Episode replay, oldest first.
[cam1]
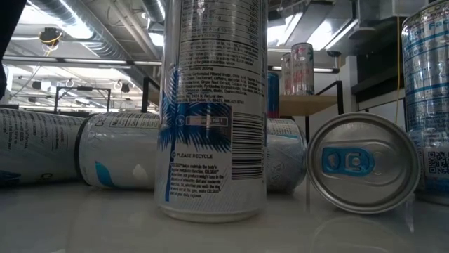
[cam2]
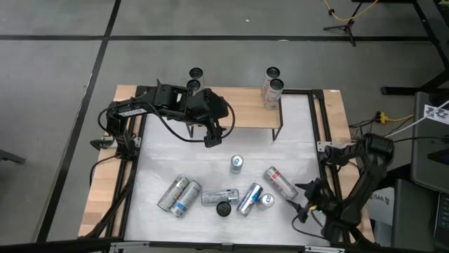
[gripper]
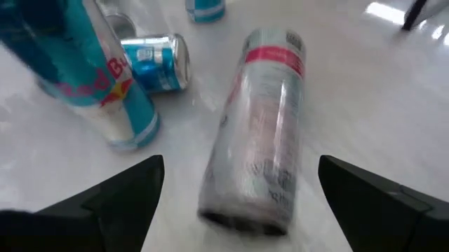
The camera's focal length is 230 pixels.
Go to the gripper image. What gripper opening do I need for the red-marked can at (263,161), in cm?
4.9

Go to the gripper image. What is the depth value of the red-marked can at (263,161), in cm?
12.0

